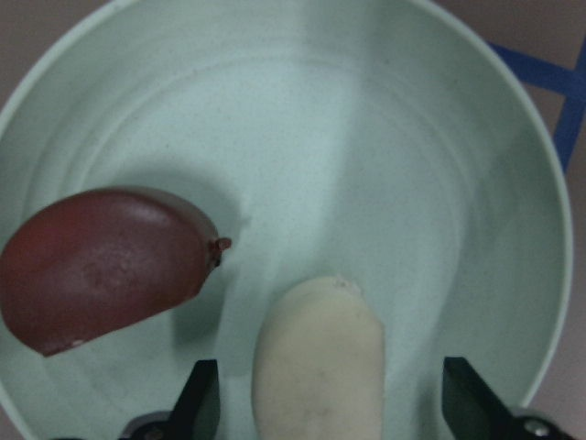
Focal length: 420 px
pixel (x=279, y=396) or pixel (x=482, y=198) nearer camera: Pixel (x=279, y=396)
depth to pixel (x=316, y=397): 5 inches
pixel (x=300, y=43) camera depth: 6 inches
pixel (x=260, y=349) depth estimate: 5 inches
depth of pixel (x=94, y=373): 6 inches
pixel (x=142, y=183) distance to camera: 6 inches
